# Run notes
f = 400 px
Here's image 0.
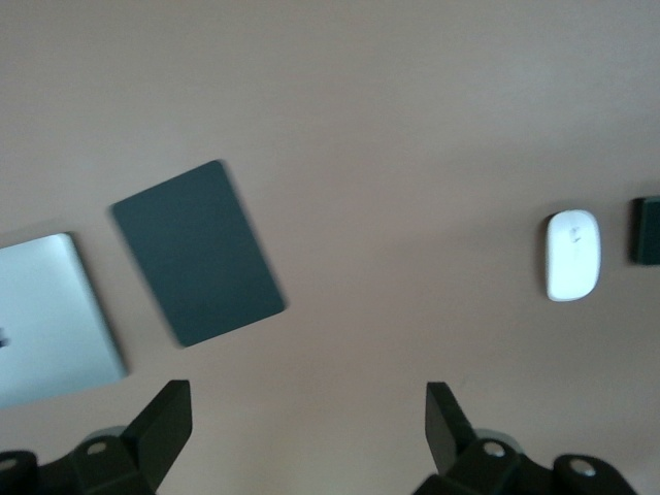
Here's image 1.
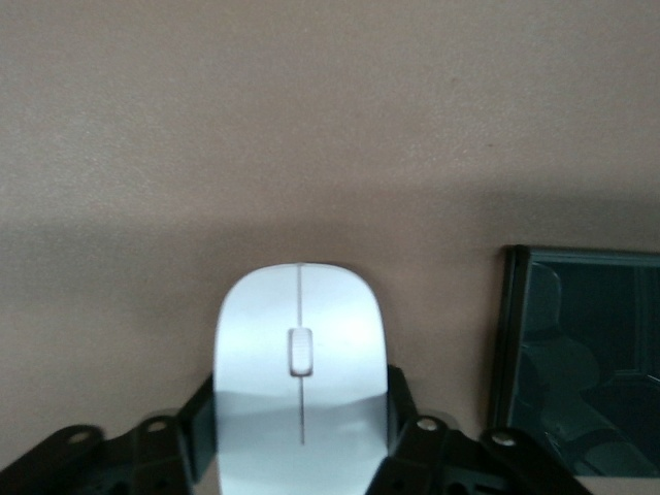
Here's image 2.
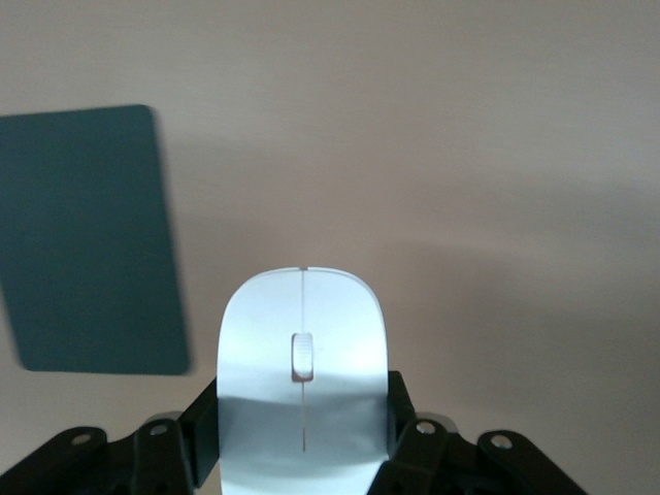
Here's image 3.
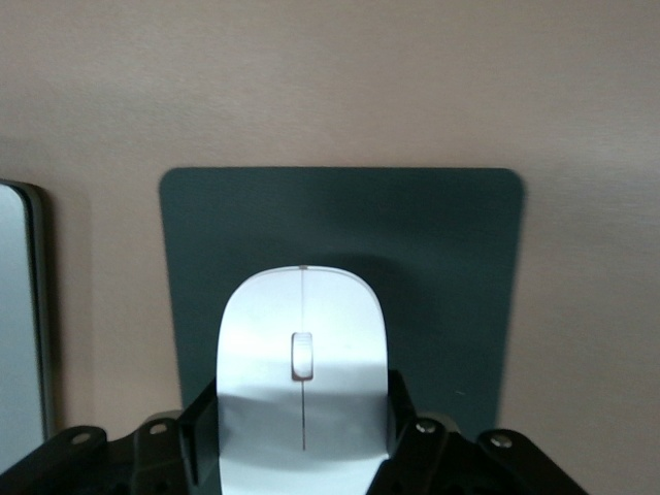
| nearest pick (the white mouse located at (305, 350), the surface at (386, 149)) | white mouse located at (305, 350) |
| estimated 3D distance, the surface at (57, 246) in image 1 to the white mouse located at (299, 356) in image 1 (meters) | 0.093 |
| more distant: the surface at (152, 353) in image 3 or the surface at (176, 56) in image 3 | surface at (152, 353) in image 3 |
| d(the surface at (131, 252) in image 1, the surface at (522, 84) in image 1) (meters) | 0.149 |
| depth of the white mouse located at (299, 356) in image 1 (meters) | 0.131 |
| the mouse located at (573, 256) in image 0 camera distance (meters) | 0.477 |
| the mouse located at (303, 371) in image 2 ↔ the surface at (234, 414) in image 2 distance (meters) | 0.027 |
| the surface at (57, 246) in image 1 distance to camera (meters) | 0.139 |
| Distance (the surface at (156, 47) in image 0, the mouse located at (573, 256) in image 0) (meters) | 0.550 |
